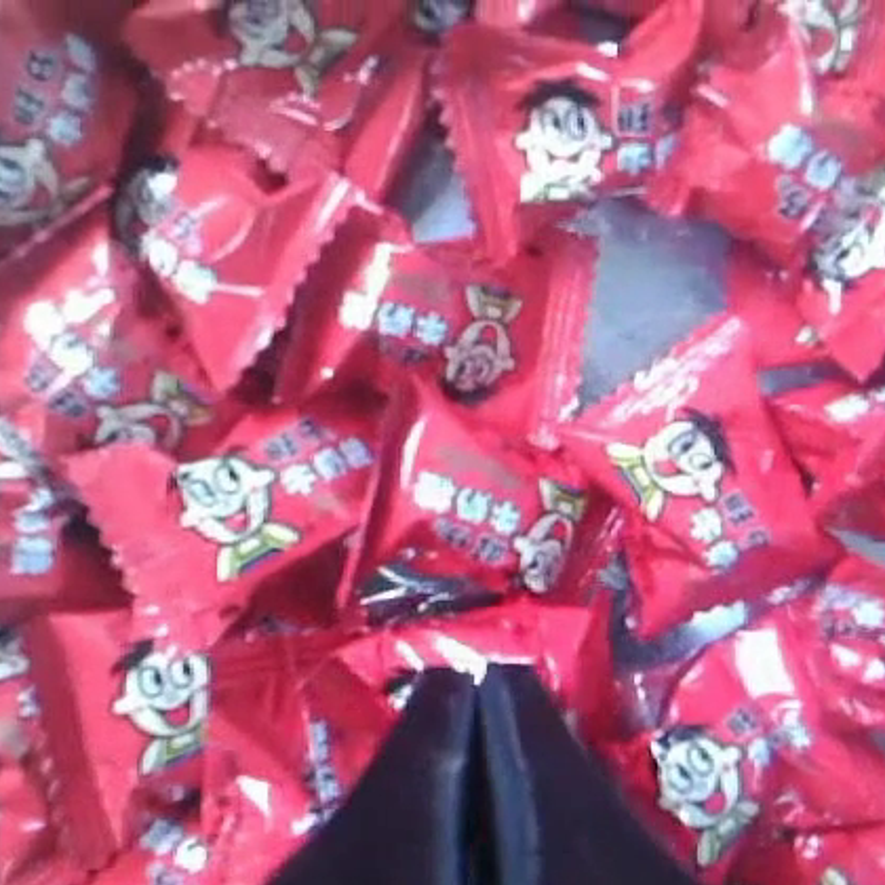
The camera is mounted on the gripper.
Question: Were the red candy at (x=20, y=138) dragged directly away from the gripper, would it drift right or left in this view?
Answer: left

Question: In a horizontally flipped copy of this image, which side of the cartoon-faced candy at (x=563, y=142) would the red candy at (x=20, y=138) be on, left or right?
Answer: right

